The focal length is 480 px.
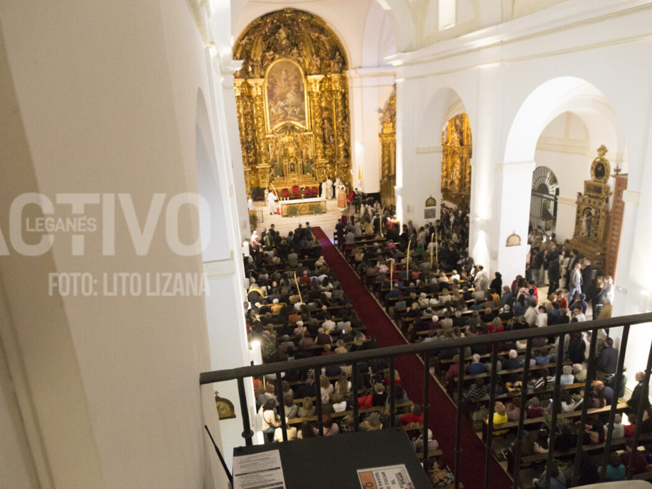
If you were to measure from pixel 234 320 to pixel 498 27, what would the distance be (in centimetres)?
949

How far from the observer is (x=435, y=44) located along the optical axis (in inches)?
556

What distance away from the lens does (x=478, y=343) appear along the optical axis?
246 centimetres

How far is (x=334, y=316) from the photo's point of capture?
11615 mm

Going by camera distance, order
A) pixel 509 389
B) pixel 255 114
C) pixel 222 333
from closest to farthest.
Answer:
pixel 222 333 < pixel 509 389 < pixel 255 114

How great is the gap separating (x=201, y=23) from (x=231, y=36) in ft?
25.1

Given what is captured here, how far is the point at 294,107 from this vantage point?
82.8 ft

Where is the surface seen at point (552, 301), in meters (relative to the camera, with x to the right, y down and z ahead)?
(4.69, 1.19, 10.22)

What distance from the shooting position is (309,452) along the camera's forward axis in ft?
6.70

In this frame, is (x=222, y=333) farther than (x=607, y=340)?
No

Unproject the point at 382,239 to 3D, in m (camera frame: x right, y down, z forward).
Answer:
(2.01, -0.17, 17.45)

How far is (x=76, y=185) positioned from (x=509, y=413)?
25.1 ft

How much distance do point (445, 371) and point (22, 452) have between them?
29.3ft

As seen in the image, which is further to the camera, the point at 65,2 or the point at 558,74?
the point at 558,74

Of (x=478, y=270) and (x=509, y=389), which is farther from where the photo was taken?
(x=478, y=270)

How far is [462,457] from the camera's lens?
7.22 meters

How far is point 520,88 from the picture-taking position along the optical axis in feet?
36.8

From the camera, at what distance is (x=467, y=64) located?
1312 cm

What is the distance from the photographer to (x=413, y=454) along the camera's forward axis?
6.51ft

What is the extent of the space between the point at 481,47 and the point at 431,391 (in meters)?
8.57

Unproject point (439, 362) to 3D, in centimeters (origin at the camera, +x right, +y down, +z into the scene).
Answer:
(207, 217, 897)

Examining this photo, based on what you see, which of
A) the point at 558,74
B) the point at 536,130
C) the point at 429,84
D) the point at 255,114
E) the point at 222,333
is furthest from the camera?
the point at 255,114

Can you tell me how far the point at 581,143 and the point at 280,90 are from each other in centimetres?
1474
